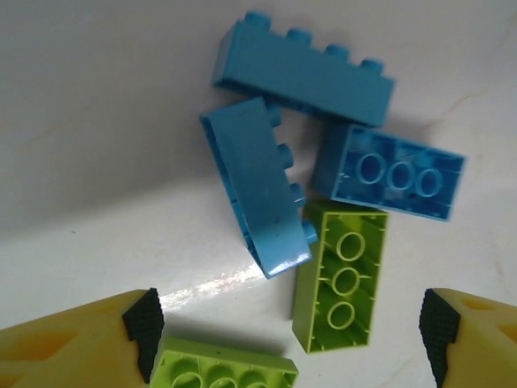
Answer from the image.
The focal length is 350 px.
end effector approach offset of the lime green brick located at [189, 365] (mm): 28
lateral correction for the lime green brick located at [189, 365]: left
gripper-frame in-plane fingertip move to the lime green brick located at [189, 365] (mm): left 42 and down 64
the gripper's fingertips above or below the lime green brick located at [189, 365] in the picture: above
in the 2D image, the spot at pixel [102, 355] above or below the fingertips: below
